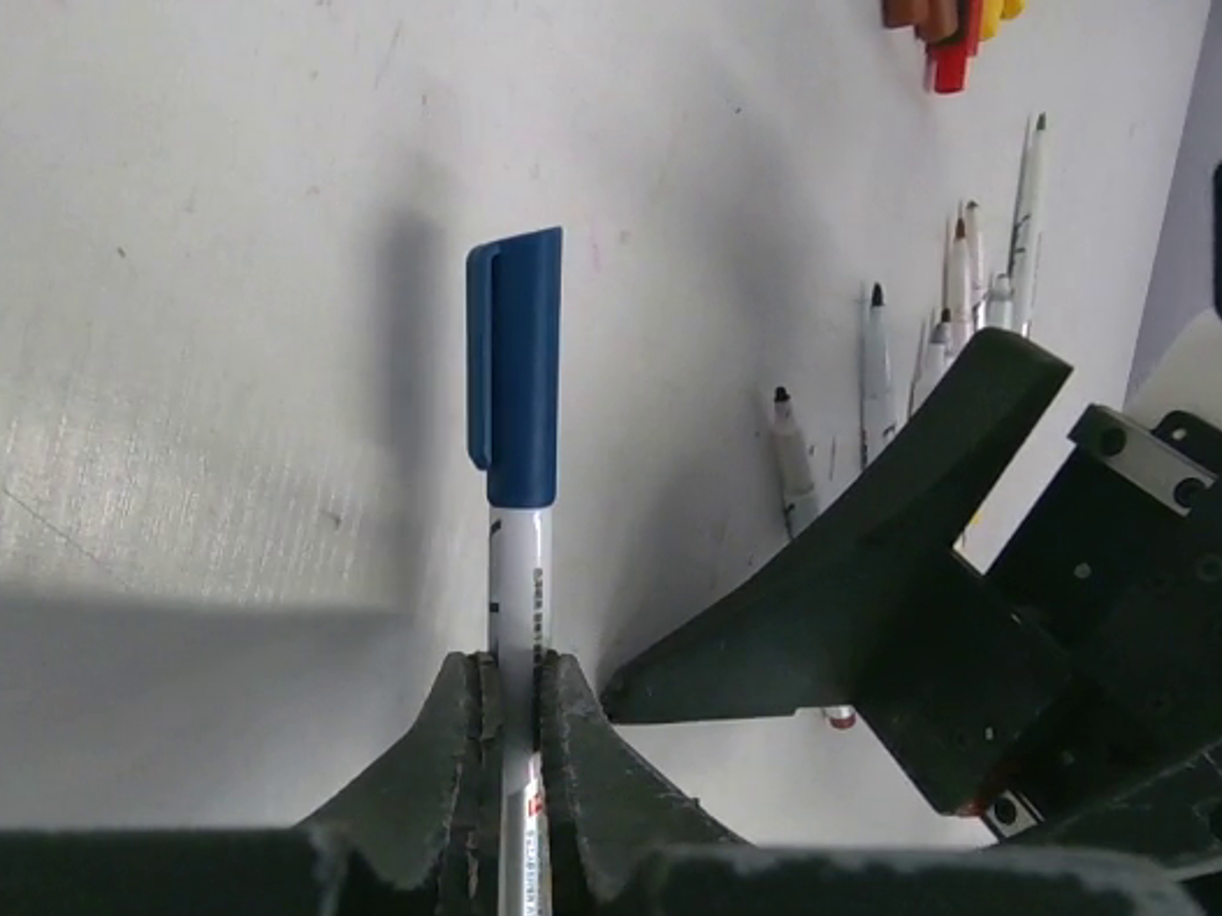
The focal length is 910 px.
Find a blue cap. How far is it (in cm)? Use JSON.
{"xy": [511, 272], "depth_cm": 12.7}
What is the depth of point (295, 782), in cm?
14.4
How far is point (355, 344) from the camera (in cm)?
13.9
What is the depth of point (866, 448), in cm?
29.5
